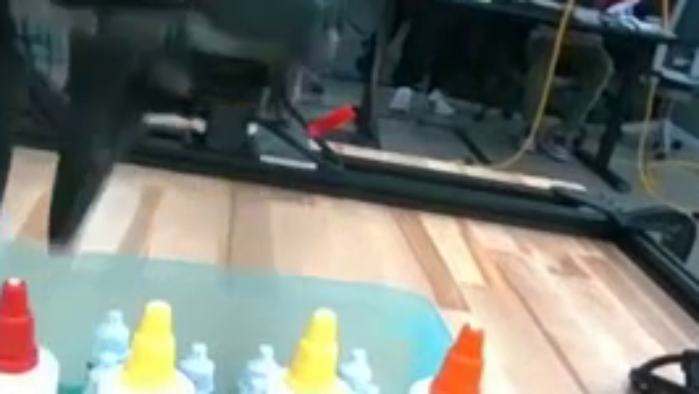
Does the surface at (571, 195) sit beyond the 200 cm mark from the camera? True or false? False.
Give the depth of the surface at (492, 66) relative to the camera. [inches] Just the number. 150.7
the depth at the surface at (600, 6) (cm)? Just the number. 369.1
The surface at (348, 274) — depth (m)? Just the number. 0.593
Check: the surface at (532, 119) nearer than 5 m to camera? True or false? True.
